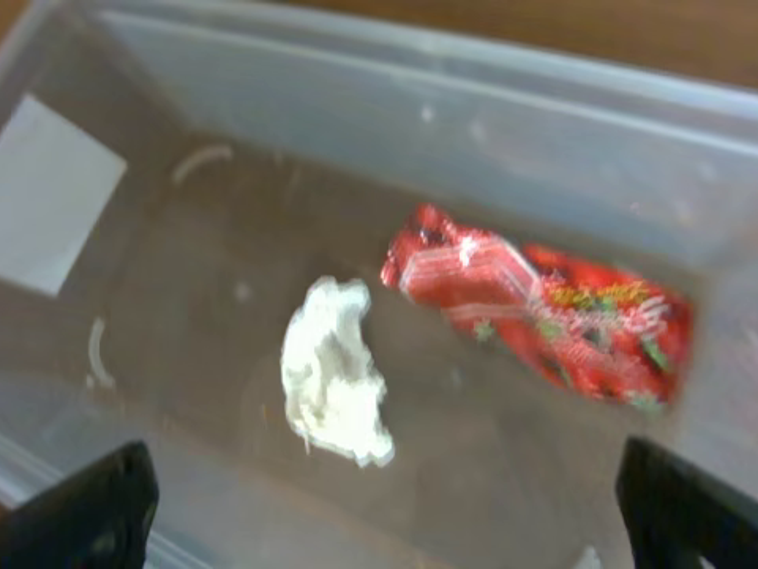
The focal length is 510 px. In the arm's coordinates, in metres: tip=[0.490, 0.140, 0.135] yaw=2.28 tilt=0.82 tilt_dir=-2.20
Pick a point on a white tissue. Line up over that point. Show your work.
White tissue: at (332, 380)
Spot straight below the gripper: (462, 466)
Error right in the picture: about -0.048 m
Error up in the picture: about 0.033 m
Picture right, in the arm's axes = (cos(yaw), sin(yaw)) = (cos(2.28), sin(2.28)) = (-0.651, 0.759)
Picture up, in the arm's axes = (-sin(yaw), cos(yaw)) = (-0.759, -0.651)
Move = error right * picture right + error up * picture up = -0.048 * (-0.651, 0.759) + 0.033 * (-0.759, -0.651) = (0.006, -0.058) m
Goal = tip + move = (0.490, 0.140) + (0.006, -0.058) = (0.496, 0.082) m
Distance to move = sqrt(0.006^2 + (-0.058)^2) = 0.058 m
Lined up to begin with (within 0.02 m)? 0.058 >= 0.02, so no
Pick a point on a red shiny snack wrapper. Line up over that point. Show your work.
Red shiny snack wrapper: at (591, 323)
Spot straight below the gripper: (462, 466)
Error right in the picture: about 0.059 m
Error up in the picture: about 0.058 m
Picture right, in the arm's axes = (cos(yaw), sin(yaw)) = (cos(2.28), sin(2.28)) = (-0.651, 0.759)
Picture up, in the arm's axes = (-sin(yaw), cos(yaw)) = (-0.759, -0.651)
Move = error right * picture right + error up * picture up = 0.059 * (-0.651, 0.759) + 0.058 * (-0.759, -0.651) = (-0.082, 0.007) m
Goal = tip + move = (0.490, 0.140) + (-0.082, 0.007) = (0.408, 0.147) m
Distance to move = sqrt((-0.082)^2 + 0.007^2) = 0.082 m
Lined up to begin with (within 0.02 m)? 0.082 >= 0.02, so no
